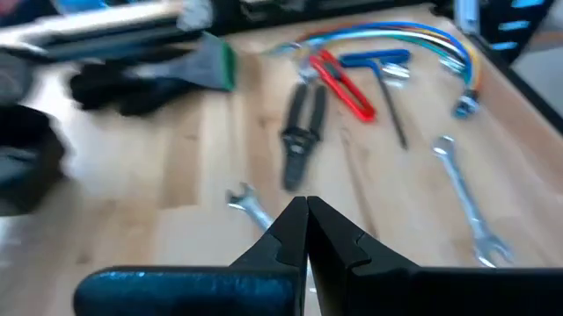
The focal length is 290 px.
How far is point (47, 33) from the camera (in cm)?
52.1
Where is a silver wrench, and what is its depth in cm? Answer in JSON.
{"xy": [487, 242], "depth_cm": 25.1}
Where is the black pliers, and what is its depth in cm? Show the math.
Location: (300, 139)
Edges: (281, 133), (321, 140)
Size in the image = √((321 − 281)² + (140 − 133)²) = 41 px
Actual size ≈ 4.8 cm
Distance from the camera = focal length × actual size ÷ size in the image = 290 × 4.8 ÷ 41 = 34.0 cm
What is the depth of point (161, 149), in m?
0.355
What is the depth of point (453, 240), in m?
0.256
